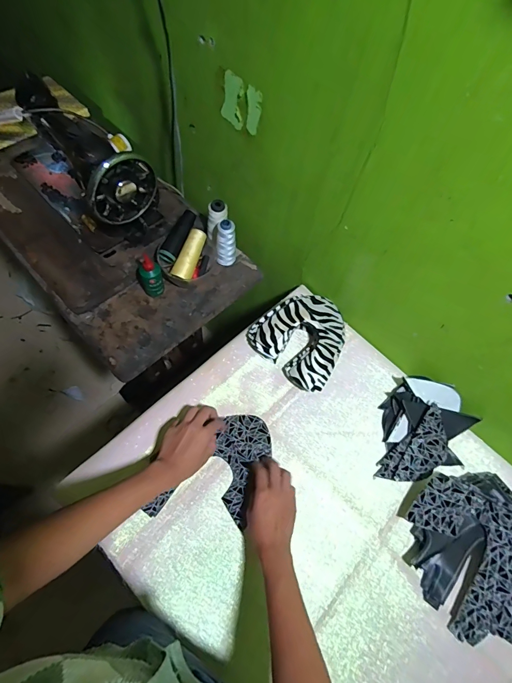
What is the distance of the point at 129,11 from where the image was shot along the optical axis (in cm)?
72.3

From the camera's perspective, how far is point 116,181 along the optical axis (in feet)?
2.147

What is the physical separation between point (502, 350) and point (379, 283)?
21.6 cm

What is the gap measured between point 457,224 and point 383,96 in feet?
0.609

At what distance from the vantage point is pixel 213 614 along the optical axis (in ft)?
1.756

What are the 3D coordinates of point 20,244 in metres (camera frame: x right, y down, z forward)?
(-0.523, -0.216, 0.796)

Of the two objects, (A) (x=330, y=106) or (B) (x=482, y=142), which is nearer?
(B) (x=482, y=142)

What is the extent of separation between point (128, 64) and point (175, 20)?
0.899ft

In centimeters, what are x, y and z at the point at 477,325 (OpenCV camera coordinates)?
(33.6, -2.4, 54.3)

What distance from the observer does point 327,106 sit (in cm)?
51.5

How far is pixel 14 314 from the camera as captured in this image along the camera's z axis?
1.577 meters

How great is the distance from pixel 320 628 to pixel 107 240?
2.737 feet

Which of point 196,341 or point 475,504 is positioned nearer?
point 475,504

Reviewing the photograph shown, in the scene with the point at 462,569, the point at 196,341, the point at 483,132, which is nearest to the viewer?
the point at 483,132

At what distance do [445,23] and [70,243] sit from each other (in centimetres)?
76.2

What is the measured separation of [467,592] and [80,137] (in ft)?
3.332

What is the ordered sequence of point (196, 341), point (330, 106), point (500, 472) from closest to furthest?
1. point (330, 106)
2. point (500, 472)
3. point (196, 341)

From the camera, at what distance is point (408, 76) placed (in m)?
0.406

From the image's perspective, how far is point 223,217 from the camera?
76.0cm

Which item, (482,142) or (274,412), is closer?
(482,142)

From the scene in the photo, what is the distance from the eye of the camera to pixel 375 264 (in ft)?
2.034

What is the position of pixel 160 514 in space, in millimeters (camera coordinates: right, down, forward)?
(-159, 285, 592)

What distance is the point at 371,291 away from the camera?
66.5 cm
